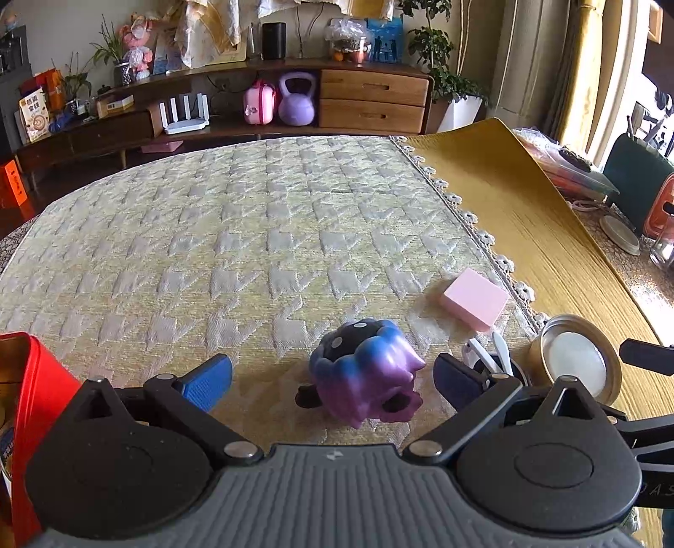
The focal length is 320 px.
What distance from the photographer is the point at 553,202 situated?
0.327m

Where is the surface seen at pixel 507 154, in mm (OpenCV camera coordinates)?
(248, -181, 376)

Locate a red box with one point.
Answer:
(30, 405)

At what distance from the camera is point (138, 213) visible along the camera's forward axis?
0.918 ft

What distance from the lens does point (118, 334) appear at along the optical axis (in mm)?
180

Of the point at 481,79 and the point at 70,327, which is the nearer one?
the point at 70,327

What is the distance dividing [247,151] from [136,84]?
1.447 metres

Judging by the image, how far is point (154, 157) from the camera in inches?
57.95

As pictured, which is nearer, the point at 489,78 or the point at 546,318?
the point at 546,318

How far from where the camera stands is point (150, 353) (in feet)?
0.570

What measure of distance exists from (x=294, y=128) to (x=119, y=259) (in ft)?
4.349

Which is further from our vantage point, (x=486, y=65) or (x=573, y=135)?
(x=486, y=65)

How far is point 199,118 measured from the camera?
1399 mm

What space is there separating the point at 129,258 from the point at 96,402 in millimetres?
203

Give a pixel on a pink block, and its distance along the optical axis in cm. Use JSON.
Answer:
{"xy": [474, 302], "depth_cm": 20.4}

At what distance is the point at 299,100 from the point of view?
50.17 inches

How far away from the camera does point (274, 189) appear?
1.025 ft

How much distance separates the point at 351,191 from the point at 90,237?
0.279 metres

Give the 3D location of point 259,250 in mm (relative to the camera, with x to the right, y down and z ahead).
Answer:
(-59, -25, 246)
